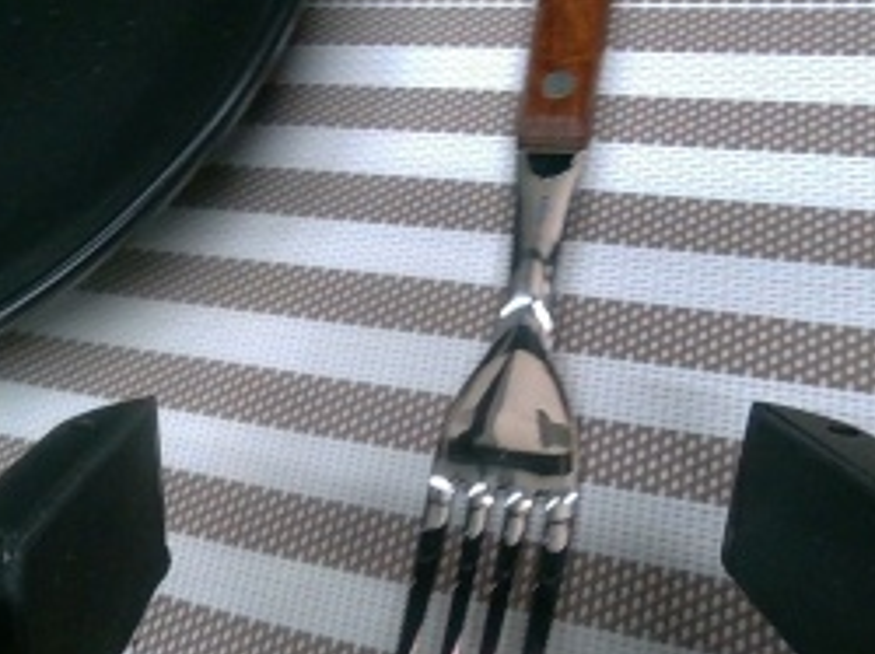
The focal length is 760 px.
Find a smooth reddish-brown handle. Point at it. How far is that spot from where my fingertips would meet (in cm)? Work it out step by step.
Where the fingertips would meet: at (430, 456), depth ≈ 11.2 cm
Smooth reddish-brown handle: at (554, 127), depth ≈ 13.9 cm
Forward = object depth - fingertip depth = 13.9 - 11.2 = 2.7 cm
Right of the fingertips ≈ 2.5 cm
Down from the fingertips ≈ -5.9 cm
Distance = sqrt(forward^2 + right^2 + down^2) = sqrt(2.7^2 + 2.5^2 + (-5.9)^2) = 7.0 cm
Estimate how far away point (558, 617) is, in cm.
12.0
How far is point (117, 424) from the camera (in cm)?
8.6
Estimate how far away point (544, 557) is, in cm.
12.2
